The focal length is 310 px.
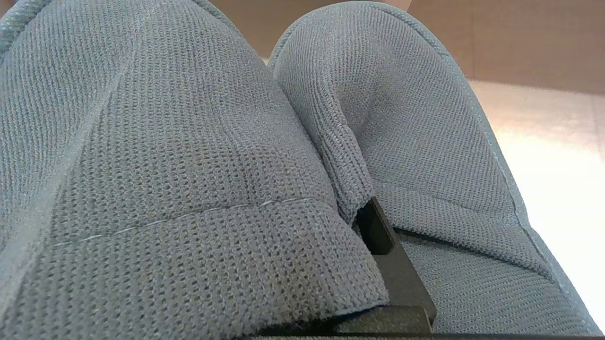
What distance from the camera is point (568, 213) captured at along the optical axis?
2.263 ft

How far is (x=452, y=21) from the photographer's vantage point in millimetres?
810

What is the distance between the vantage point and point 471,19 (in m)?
0.813

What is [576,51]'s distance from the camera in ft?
2.618

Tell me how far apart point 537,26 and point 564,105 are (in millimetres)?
233

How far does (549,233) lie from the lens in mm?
676

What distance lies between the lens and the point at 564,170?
716 millimetres

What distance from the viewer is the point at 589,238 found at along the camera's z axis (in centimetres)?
67.5

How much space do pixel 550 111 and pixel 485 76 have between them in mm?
180

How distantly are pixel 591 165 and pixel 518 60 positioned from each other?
1.022ft

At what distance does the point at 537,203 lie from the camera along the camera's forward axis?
69.4 cm

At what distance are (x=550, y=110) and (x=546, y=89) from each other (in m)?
0.056

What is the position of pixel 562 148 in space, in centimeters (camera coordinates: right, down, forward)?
(62.8, -5.1, 73.1)

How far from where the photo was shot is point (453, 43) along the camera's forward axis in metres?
0.792

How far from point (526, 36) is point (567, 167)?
36.3 centimetres

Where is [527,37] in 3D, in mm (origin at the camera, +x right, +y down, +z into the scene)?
(595, -351, 803)

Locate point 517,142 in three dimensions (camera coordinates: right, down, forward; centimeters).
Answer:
(51.8, -6.5, 73.2)
